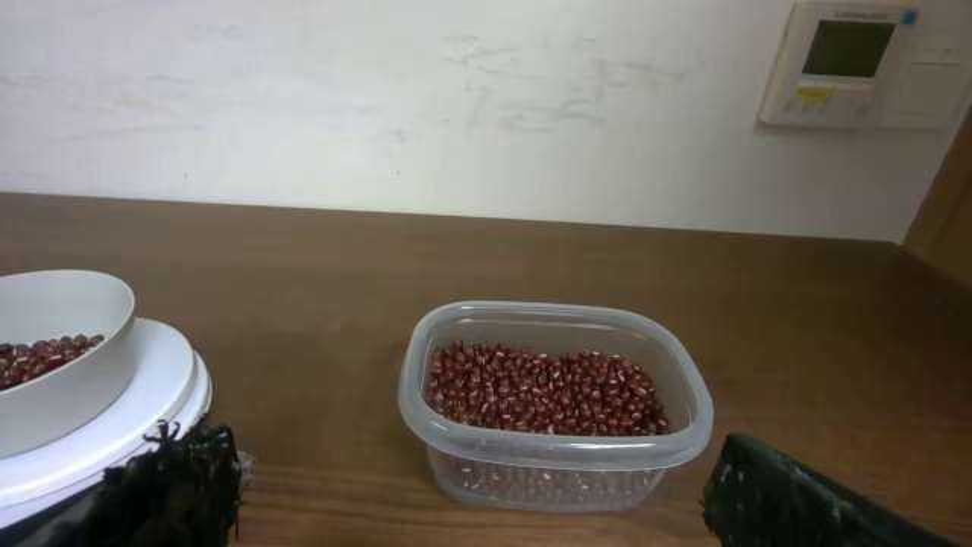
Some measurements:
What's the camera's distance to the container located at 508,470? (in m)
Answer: The container located at 508,470 sits about 0.242 m away.
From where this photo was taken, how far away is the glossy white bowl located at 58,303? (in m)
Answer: The glossy white bowl located at 58,303 sits about 0.298 m away.
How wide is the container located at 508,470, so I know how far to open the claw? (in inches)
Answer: Somewhere near 6.1 in.
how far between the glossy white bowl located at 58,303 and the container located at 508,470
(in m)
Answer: My estimate is 0.288 m.
